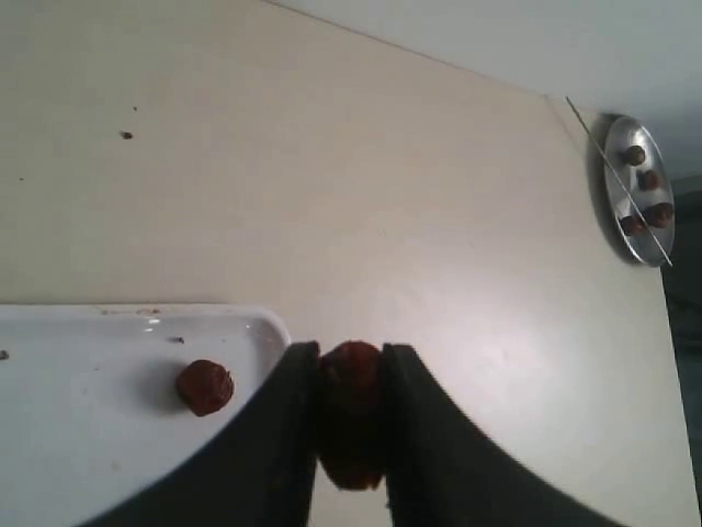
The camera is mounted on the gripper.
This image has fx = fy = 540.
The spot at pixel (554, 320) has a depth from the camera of 22.1 inches.
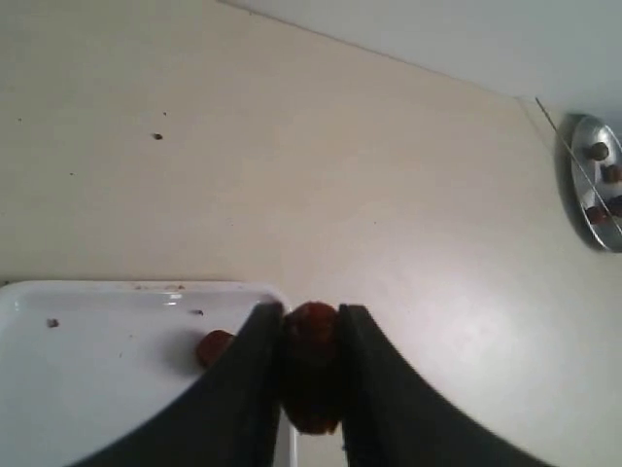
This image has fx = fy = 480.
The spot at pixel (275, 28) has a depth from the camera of 15.3 inches.
